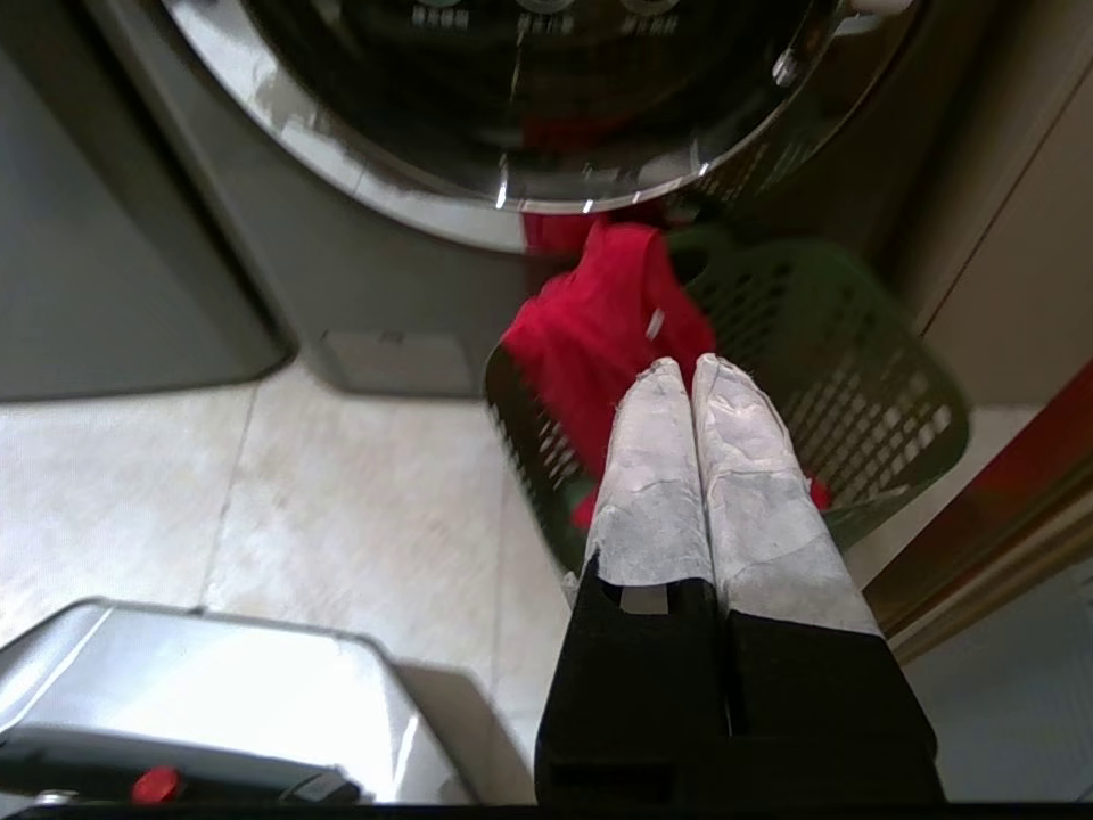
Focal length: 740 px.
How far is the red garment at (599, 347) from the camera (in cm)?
71.2
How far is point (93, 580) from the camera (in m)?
0.85
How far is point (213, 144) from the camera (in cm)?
62.1
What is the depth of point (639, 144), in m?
0.63
